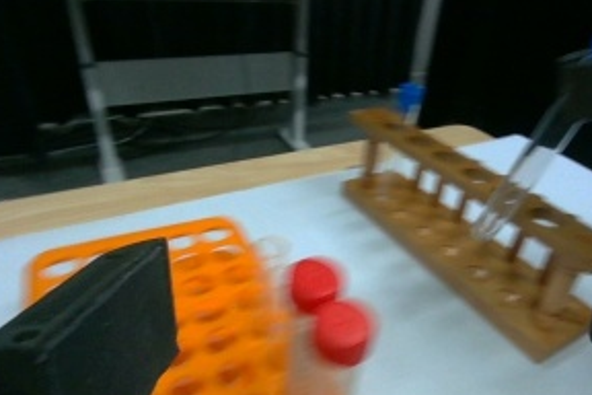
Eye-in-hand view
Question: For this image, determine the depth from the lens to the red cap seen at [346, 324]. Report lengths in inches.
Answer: 5.6 in

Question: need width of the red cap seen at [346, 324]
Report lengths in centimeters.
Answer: 1.9 cm

